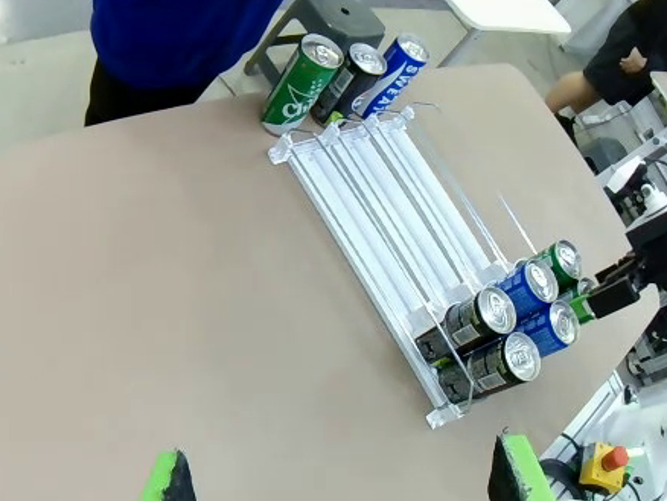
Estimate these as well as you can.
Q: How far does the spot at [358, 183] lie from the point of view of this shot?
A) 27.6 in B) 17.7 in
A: A)
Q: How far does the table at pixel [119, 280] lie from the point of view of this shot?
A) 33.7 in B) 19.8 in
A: B)
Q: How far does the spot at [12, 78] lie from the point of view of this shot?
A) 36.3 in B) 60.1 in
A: B)
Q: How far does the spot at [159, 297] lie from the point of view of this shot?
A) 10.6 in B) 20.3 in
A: B)
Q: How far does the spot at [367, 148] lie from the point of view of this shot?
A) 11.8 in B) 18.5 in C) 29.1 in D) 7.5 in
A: C)
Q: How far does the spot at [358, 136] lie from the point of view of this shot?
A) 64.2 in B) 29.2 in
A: B)
